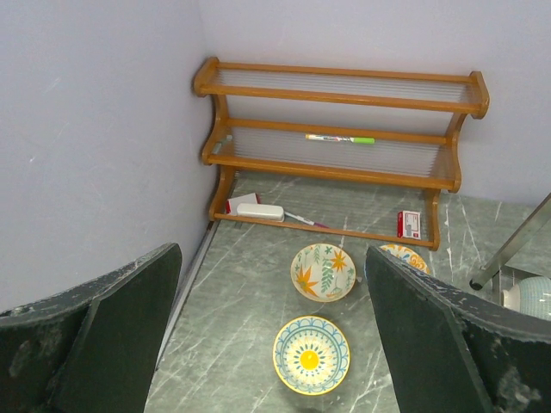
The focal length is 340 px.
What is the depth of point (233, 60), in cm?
67.1
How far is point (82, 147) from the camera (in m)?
0.39
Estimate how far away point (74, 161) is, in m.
0.38
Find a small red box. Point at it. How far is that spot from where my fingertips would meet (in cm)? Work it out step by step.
Where the fingertips would meet: pixel (277, 251), depth ~ 14.9 cm
Small red box: pixel (408, 218), depth ~ 72.8 cm
Forward = object depth - fingertip depth = 72.8 - 14.9 = 57.9 cm
Right of the fingertips ~ 28.9 cm
Down from the fingertips ~ 0.3 cm
Distance = sqrt(forward**2 + right**2 + down**2) = sqrt(57.9**2 + 28.9**2 + 0.3**2) = 64.7 cm
